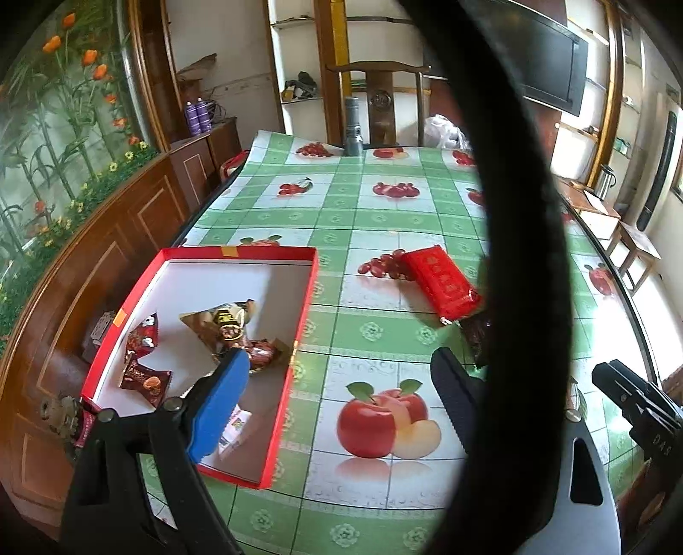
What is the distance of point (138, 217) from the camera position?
2.962 feet

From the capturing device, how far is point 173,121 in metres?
1.107

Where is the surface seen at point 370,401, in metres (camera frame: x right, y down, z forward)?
(0.028, 0.106, 0.215)

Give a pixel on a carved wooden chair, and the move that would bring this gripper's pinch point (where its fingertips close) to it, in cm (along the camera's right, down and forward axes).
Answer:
(379, 102), offset (17.8, -82.2, 81.7)

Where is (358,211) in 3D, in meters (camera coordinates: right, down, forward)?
(0.032, -0.114, 0.416)

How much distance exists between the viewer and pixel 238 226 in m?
0.418

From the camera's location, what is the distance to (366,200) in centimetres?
44.0

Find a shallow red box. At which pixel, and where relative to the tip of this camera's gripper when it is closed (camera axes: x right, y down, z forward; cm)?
[306,299], offset (-3.2, -1.8, 12.8)

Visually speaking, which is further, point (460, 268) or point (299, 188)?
point (299, 188)

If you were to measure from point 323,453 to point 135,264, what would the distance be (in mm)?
1163

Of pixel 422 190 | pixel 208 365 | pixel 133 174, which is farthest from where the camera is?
pixel 133 174

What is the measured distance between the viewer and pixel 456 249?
13.41 inches

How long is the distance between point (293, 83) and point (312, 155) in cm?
101.5

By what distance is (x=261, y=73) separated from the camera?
1179mm

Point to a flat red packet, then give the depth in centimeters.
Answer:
[442, 281], 28.2 centimeters

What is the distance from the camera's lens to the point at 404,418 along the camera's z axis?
0.661 ft

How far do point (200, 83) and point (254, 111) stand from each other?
46.0cm

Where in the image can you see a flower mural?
(56, 119)

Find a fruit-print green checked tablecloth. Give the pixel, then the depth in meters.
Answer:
[384, 205], 0.427 meters

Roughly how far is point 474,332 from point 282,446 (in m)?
0.213

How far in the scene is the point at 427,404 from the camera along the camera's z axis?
207 mm
